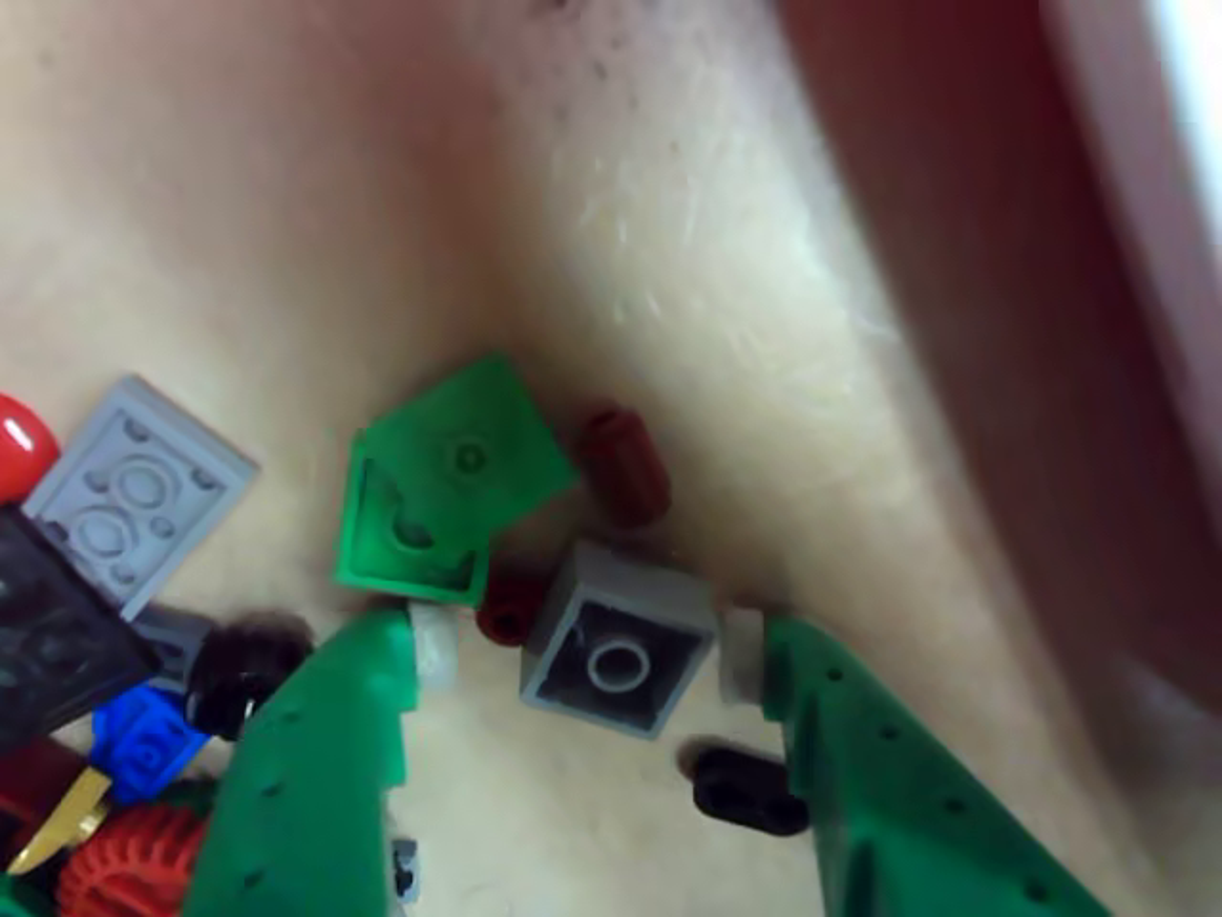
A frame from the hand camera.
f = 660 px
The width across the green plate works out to 3 centimeters.
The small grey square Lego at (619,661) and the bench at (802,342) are 6 centimeters apart.
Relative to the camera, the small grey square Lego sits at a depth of 11 centimeters.
